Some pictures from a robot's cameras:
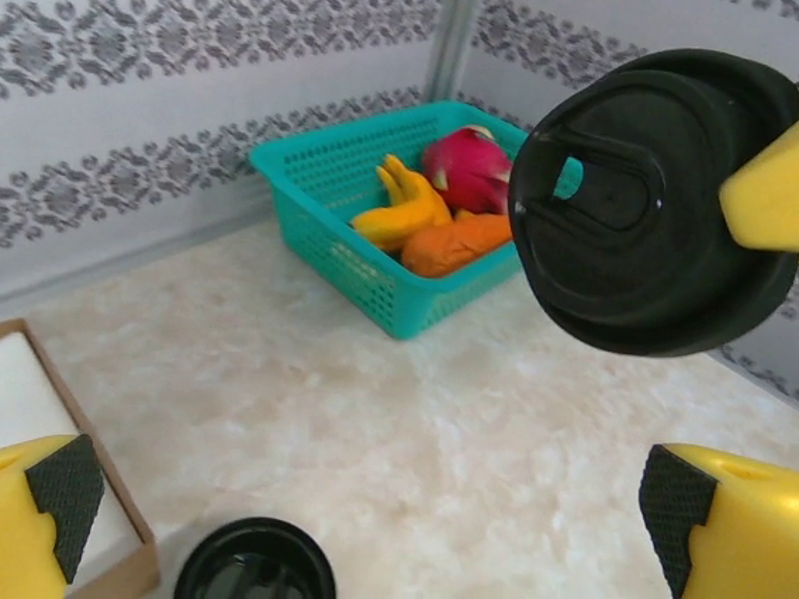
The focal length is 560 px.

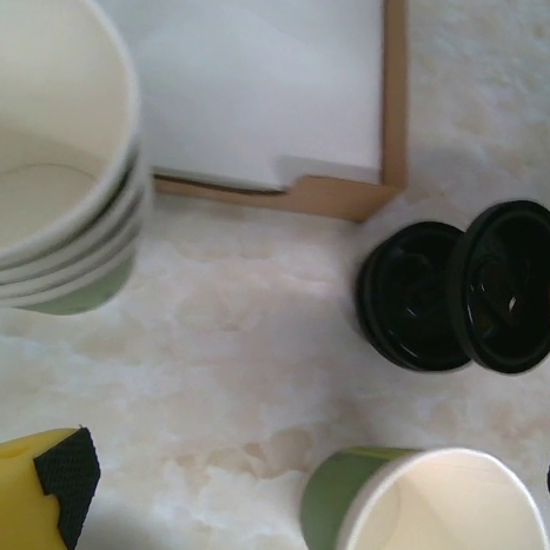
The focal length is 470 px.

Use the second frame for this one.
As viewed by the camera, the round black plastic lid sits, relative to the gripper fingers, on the right.
